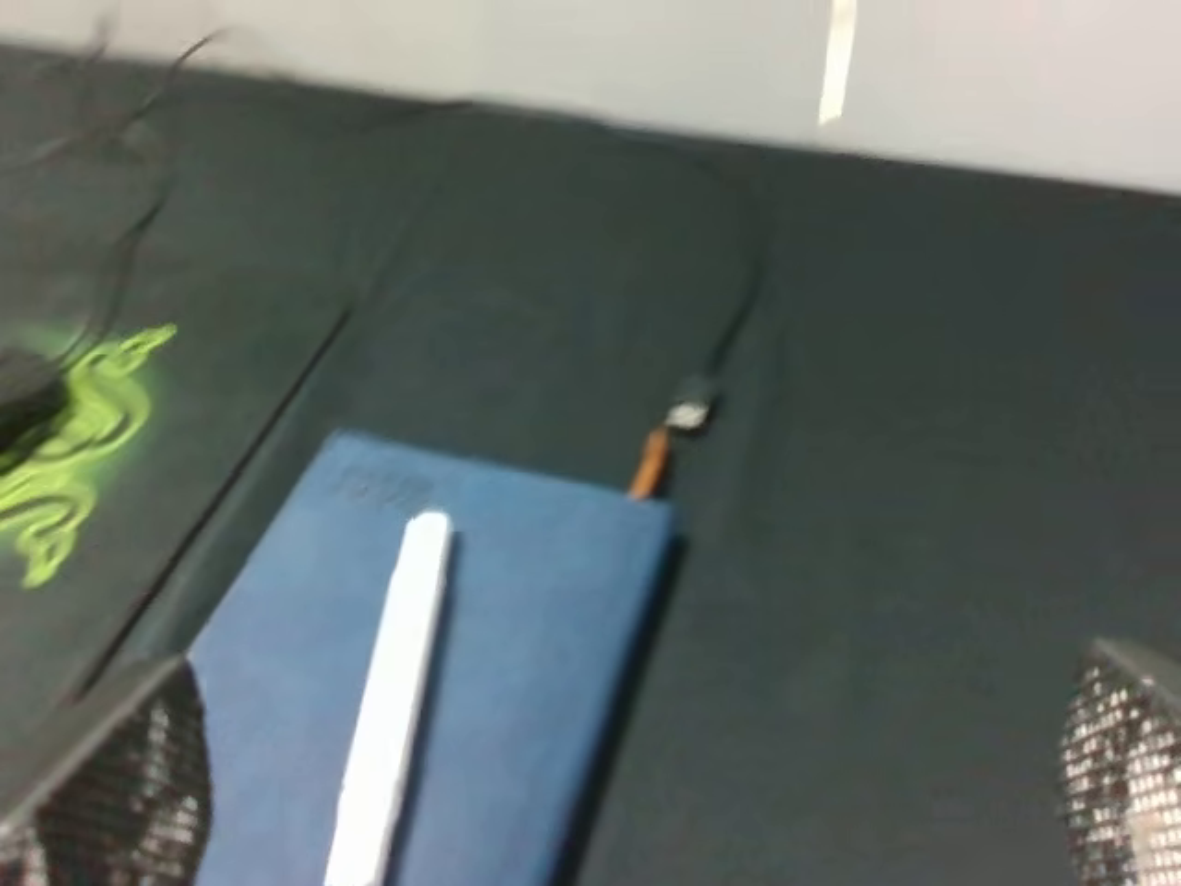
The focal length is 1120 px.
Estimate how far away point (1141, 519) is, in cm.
46.0
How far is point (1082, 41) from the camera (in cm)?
56.3
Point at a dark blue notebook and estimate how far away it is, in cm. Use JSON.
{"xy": [556, 562], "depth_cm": 43.7}
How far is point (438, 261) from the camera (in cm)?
60.2
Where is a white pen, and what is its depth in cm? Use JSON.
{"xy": [366, 811], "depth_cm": 36.1}
